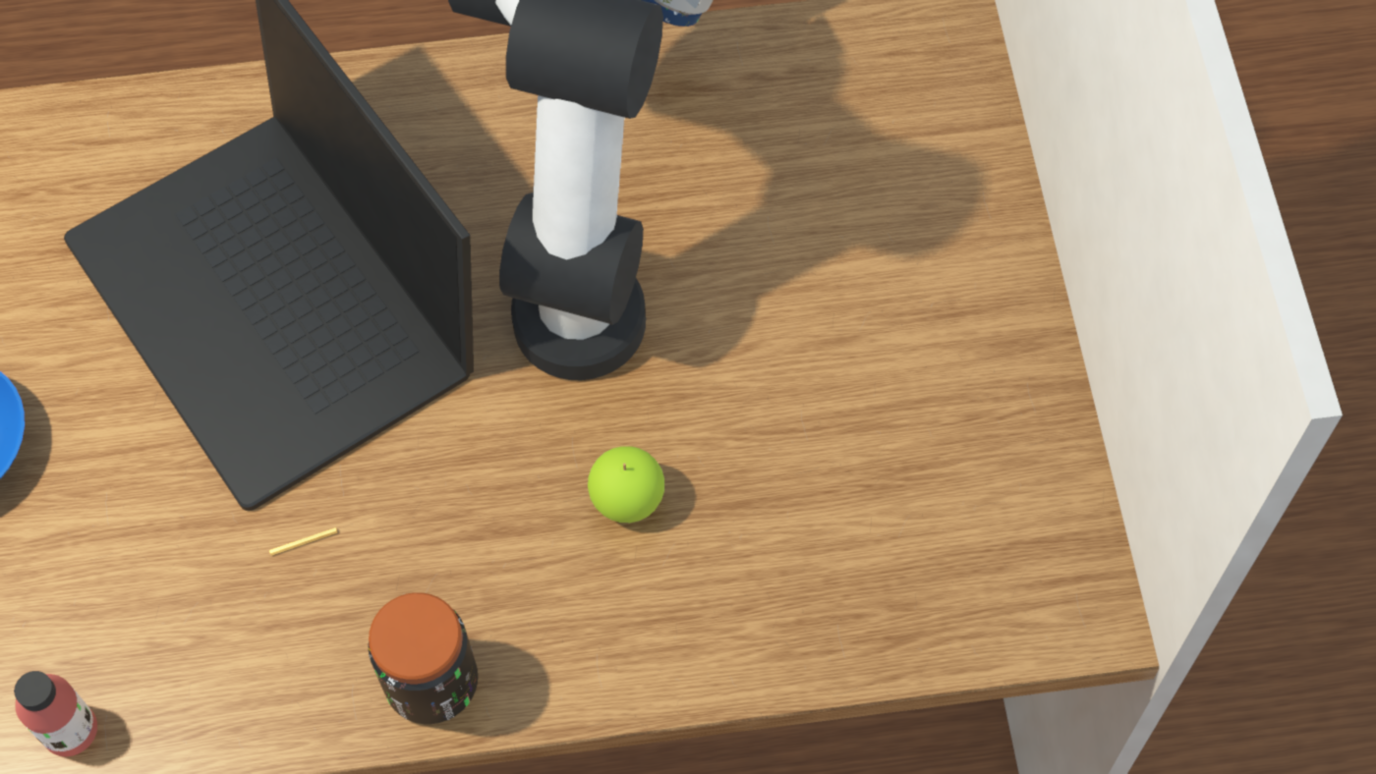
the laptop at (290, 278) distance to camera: 193 cm
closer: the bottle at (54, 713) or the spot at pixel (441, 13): the bottle at (54, 713)
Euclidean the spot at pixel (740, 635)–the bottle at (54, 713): 57 cm
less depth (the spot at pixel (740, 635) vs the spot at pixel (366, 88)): the spot at pixel (740, 635)
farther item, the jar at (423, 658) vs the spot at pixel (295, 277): the spot at pixel (295, 277)
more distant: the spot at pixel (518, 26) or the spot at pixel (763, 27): the spot at pixel (763, 27)
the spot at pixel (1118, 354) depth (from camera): 176 cm
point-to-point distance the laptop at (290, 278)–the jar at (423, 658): 45 cm
